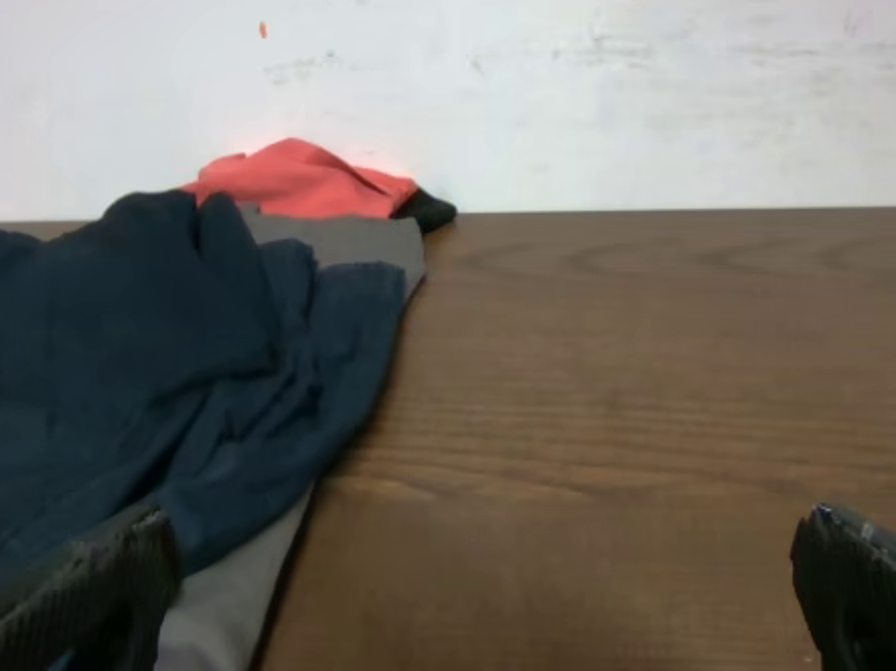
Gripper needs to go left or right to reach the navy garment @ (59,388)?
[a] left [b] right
[a] left

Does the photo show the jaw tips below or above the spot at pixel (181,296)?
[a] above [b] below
[b] below

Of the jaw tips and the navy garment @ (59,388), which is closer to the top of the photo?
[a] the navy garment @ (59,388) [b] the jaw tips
[a] the navy garment @ (59,388)

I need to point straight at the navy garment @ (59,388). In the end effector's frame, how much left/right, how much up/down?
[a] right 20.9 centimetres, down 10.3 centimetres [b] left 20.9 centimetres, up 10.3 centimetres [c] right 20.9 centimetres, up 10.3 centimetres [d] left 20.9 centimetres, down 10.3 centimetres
[d] left 20.9 centimetres, down 10.3 centimetres

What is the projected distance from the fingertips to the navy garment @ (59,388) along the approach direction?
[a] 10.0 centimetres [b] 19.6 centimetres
[b] 19.6 centimetres

